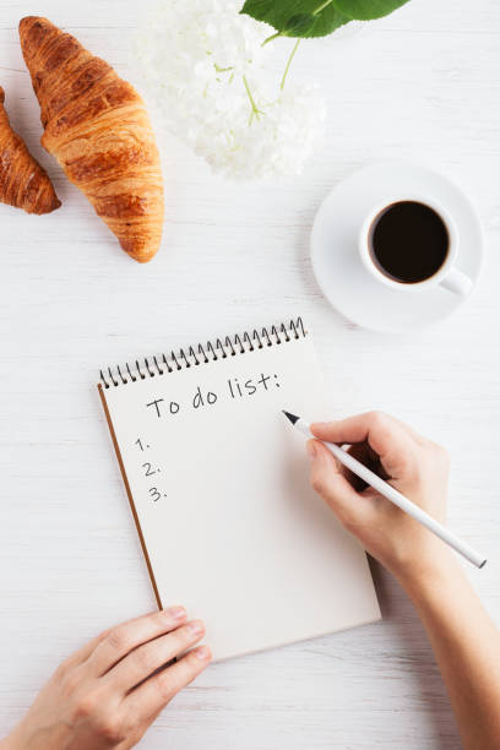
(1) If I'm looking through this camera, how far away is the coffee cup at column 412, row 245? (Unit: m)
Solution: 0.578 m
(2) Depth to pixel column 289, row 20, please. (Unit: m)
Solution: 0.477 m
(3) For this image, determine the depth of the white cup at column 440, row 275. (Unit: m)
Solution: 0.560 m
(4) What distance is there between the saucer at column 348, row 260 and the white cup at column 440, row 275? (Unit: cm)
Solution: 7.4 cm
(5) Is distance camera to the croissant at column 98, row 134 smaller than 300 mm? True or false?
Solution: false
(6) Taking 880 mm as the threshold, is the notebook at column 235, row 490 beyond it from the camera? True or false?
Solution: false
